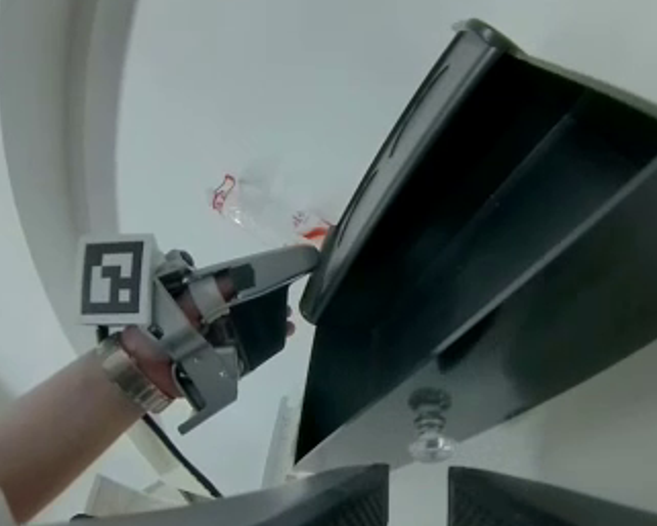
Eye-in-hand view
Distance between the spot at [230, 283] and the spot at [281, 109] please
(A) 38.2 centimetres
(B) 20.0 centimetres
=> A
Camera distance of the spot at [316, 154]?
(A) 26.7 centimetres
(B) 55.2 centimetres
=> B
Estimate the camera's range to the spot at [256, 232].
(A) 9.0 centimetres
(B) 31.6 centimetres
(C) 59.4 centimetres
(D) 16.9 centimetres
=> C
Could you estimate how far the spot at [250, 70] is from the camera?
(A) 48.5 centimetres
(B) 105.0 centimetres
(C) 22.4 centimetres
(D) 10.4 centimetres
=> A
